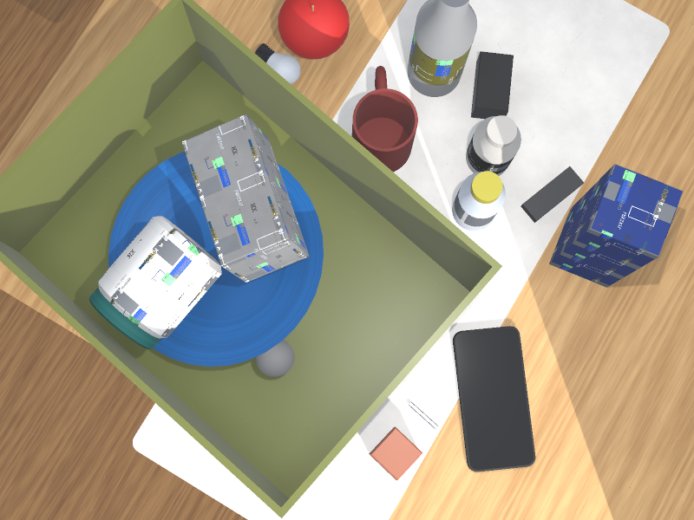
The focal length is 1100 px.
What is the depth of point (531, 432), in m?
1.135
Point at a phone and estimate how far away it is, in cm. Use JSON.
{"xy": [494, 399], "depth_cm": 114.1}
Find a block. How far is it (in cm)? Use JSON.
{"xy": [396, 453], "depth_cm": 110.1}
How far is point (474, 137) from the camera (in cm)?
112.1
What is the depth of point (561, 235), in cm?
116.5
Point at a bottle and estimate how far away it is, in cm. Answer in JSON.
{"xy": [478, 200], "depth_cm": 108.0}
